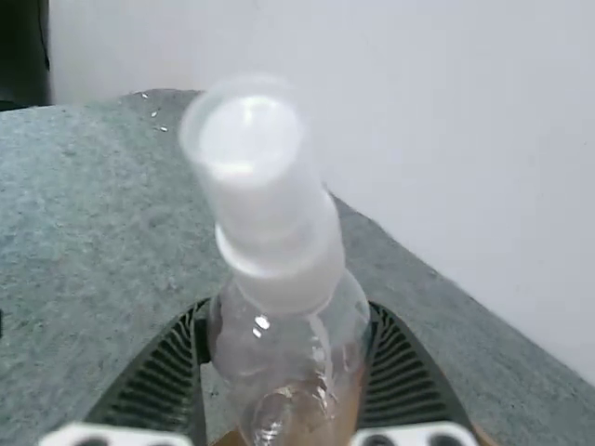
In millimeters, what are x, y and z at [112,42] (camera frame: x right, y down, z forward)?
(-370, -346, 802)

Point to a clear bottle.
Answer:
[278, 307]

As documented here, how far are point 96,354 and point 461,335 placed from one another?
313 millimetres

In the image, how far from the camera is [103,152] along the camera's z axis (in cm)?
50.5

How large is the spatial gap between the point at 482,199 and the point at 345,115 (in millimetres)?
182

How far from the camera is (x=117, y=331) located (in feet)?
1.05

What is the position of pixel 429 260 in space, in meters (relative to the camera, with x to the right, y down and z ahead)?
(0.139, 0.042, 0.474)

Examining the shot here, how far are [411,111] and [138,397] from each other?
1.326ft

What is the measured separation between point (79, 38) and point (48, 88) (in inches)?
9.70

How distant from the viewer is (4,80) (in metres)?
0.98

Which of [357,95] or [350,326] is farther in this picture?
[357,95]

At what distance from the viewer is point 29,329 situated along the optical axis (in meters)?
0.30

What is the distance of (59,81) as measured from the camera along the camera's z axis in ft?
3.49

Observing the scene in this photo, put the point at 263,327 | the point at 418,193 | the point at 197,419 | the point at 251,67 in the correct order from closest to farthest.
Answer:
the point at 197,419 < the point at 263,327 < the point at 418,193 < the point at 251,67

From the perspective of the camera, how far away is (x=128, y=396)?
3.28 inches

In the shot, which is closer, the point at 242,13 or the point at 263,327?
the point at 263,327

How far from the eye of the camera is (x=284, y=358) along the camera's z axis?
10.9 centimetres

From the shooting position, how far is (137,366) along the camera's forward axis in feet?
0.30
